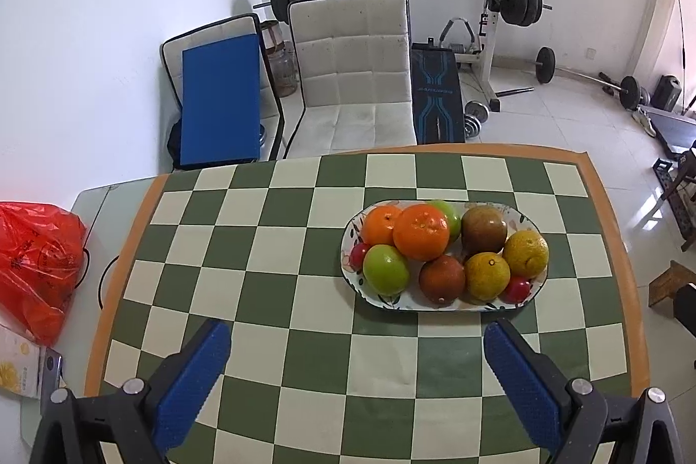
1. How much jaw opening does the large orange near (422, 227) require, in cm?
approx. 6.1 cm
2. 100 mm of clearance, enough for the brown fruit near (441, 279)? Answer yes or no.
yes
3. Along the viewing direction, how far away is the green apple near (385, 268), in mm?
approx. 340 mm
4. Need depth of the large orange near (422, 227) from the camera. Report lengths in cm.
approx. 32.3 cm
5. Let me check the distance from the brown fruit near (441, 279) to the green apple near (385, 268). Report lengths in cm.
approx. 6.4 cm
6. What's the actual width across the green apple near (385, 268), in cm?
approx. 6.1 cm
